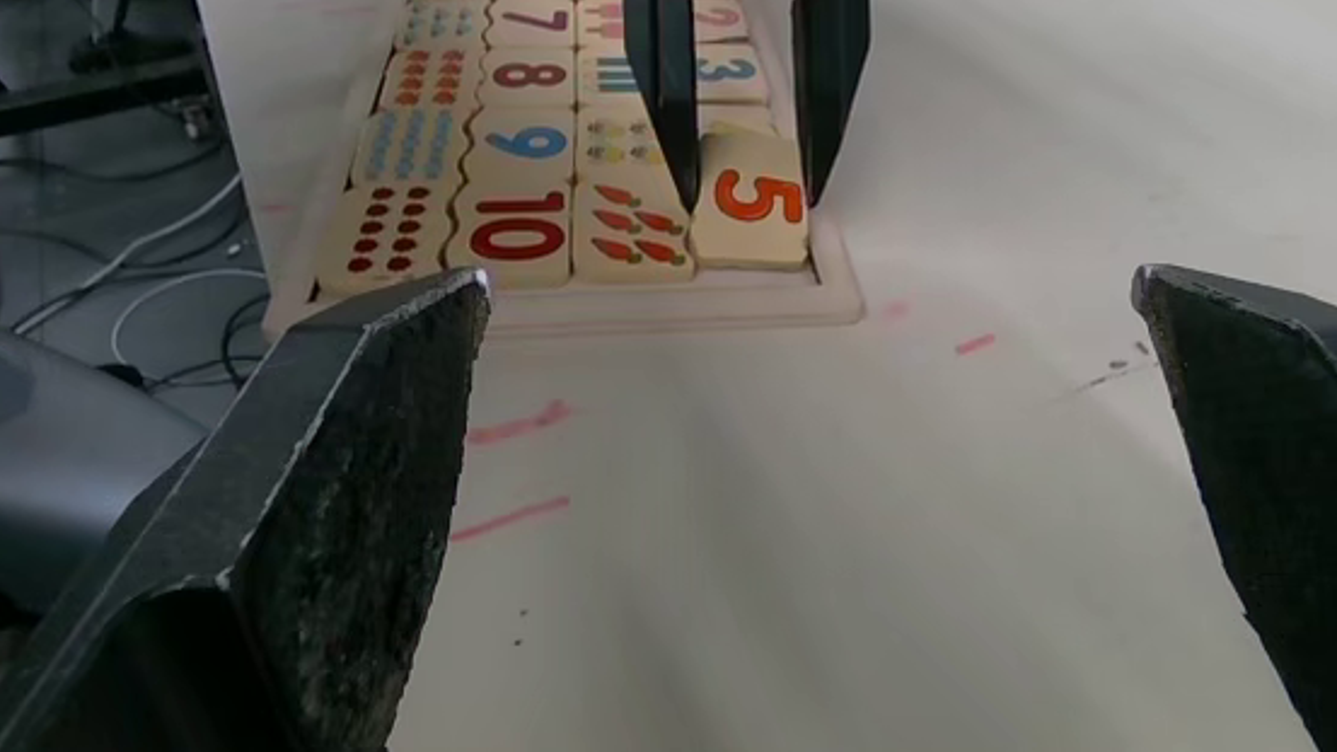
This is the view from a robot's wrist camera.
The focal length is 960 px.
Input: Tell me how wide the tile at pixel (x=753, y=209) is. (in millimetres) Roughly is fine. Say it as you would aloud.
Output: Twenty-seven millimetres
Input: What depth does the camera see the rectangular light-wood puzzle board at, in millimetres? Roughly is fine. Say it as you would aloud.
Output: Two hundred sixty-one millimetres
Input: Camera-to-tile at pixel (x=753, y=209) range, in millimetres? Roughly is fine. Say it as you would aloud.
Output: Two hundred forty-two millimetres
